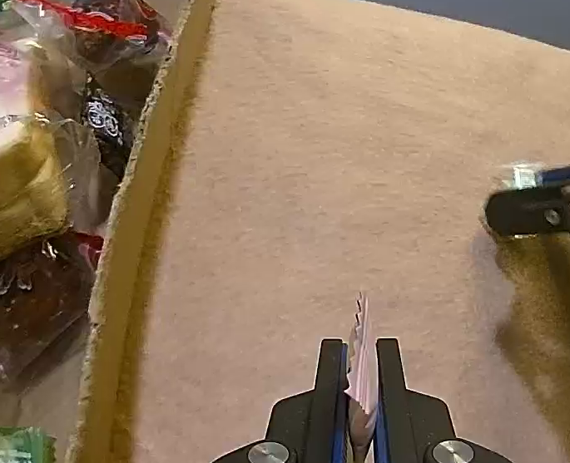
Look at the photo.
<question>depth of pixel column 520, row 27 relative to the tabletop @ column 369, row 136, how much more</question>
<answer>Around 469 mm.</answer>
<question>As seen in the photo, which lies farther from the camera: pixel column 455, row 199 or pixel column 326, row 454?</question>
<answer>Pixel column 455, row 199.</answer>
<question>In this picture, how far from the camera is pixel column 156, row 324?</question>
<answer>Around 169 mm.</answer>
